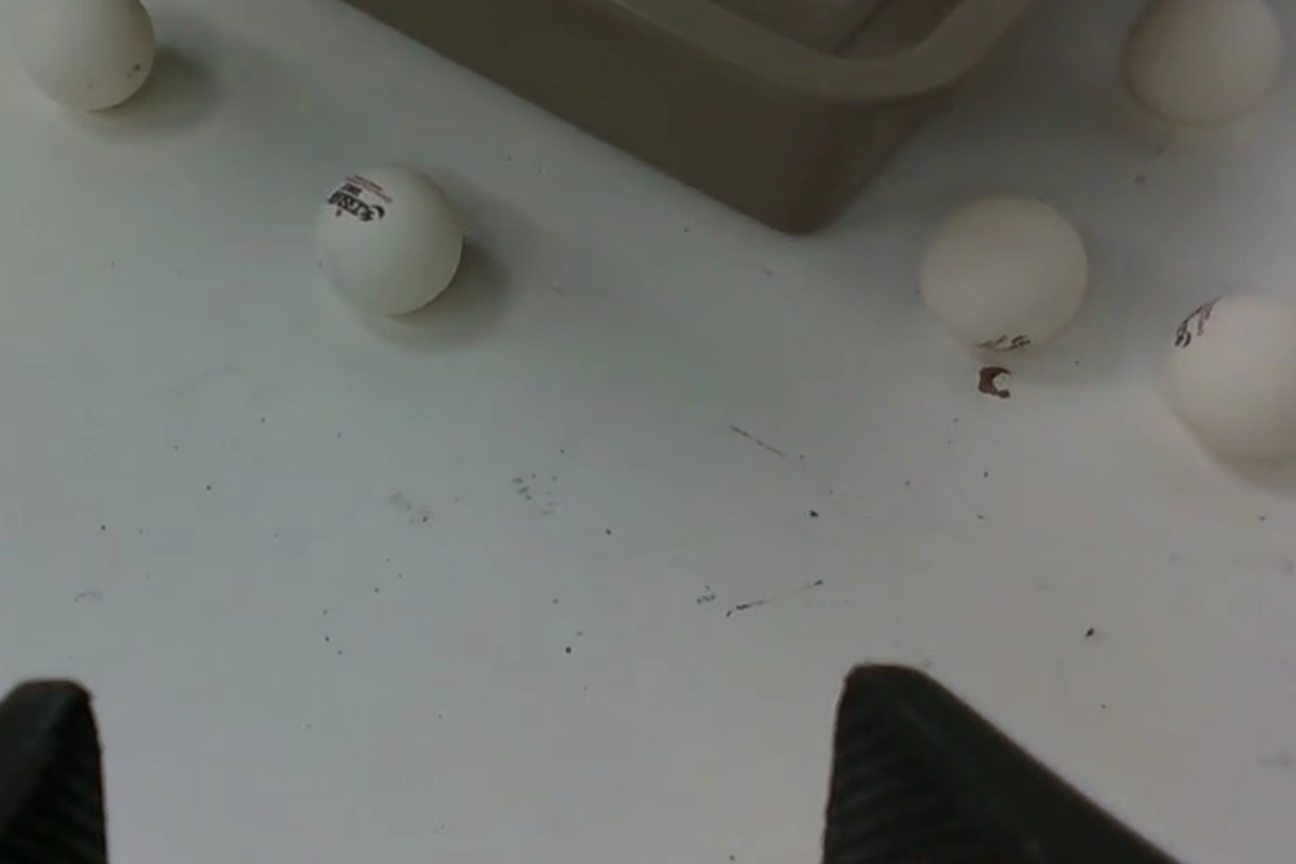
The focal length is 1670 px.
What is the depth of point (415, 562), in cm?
41.5
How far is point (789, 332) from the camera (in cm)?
45.1
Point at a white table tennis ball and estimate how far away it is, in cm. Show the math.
Pixel: (393, 227)
Edges: (336, 186), (442, 292)
Size in the image = √((442 - 336)² + (292 - 186)²) = 150 px
True size ≈ 4.0 cm
Distance from the camera = focal length × true size / size in the image = 1670 × 4.0 / 150 = 44.5 cm
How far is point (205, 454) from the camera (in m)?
0.437
